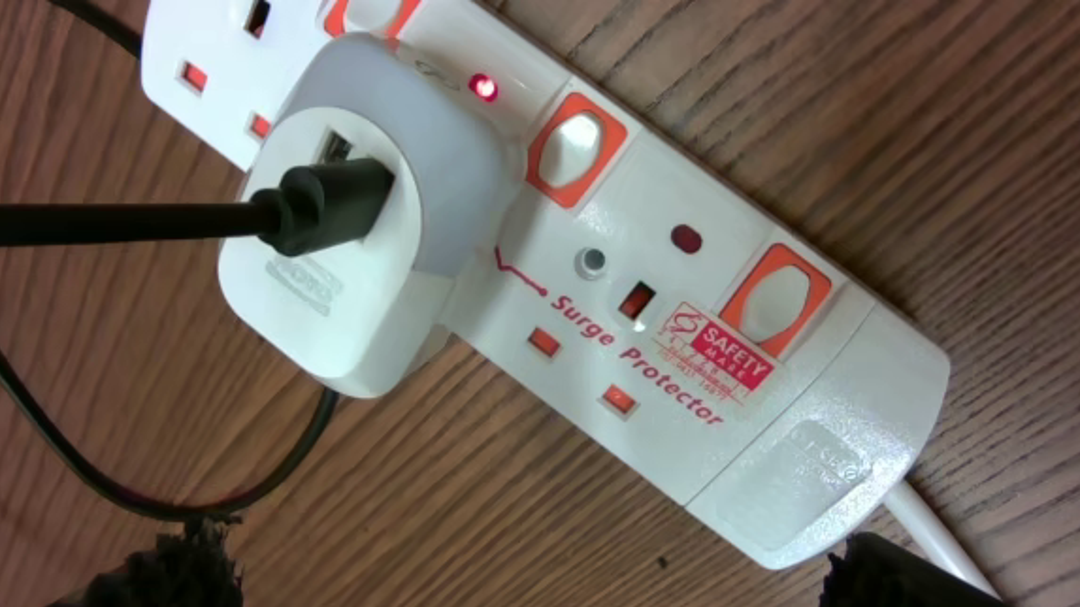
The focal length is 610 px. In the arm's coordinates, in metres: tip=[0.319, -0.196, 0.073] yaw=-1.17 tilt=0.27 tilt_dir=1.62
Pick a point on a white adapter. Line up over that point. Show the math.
White adapter: pixel (366, 298)
Going straight down, the gripper lands at: (605, 409)
Offset right in the picture ≈ -0.039 m
Offset up in the picture ≈ 0.034 m
Picture right, in the arm's axes = (cos(yaw), sin(yaw)) = (cos(-1.17), sin(-1.17)) = (0.390, -0.921)
Picture up, in the arm's axes = (-sin(yaw), cos(yaw)) = (0.921, 0.390)
Move = offset right × picture right + offset up × picture up = -0.039 × (0.390, -0.921) + 0.034 × (0.921, 0.390) = (0.016, 0.049) m
Goal = tip + move = (0.319, -0.196) + (0.016, 0.049) = (0.335, -0.147) m
Length of the move = √(0.016² + 0.049²) = 0.052 m
Lined up before moving (within 0.02 m)? 0.052 ≥ 0.02, so no
